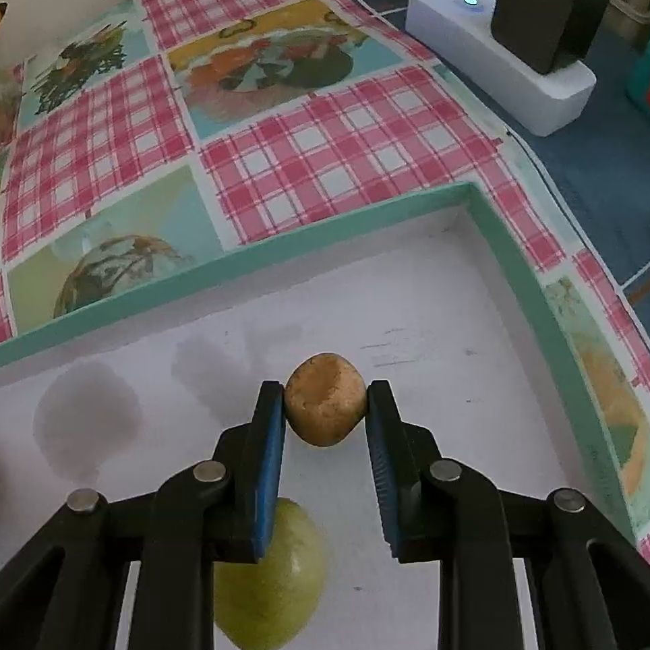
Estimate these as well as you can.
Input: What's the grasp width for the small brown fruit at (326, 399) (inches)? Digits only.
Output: 1.0
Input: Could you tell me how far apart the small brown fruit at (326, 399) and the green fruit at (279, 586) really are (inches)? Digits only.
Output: 2.1
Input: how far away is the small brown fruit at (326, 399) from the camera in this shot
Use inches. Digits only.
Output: 4.3
